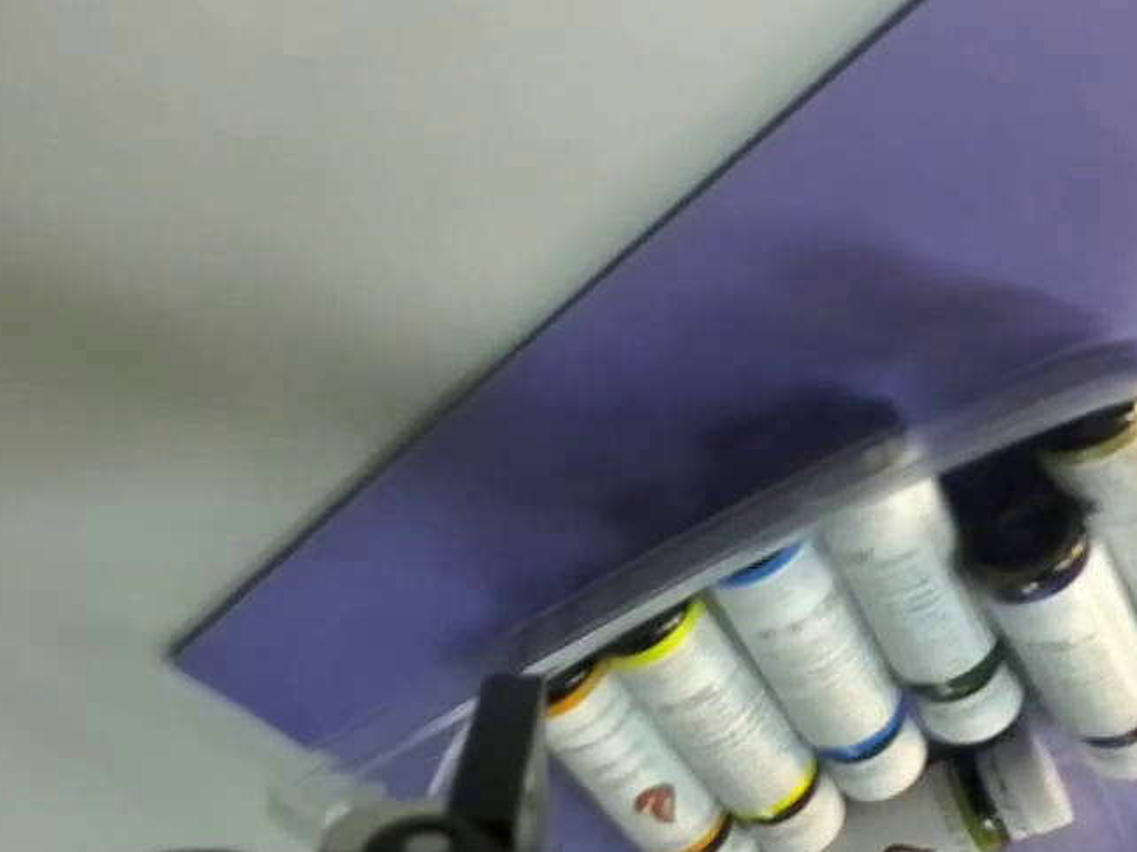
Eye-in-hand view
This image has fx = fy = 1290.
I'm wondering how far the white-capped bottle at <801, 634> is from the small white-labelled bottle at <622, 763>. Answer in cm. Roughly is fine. I'd say 5 cm.
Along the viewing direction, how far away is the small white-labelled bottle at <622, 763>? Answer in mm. About 275 mm.
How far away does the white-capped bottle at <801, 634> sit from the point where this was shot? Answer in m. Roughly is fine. About 0.25 m.
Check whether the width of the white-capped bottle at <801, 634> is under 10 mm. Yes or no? No
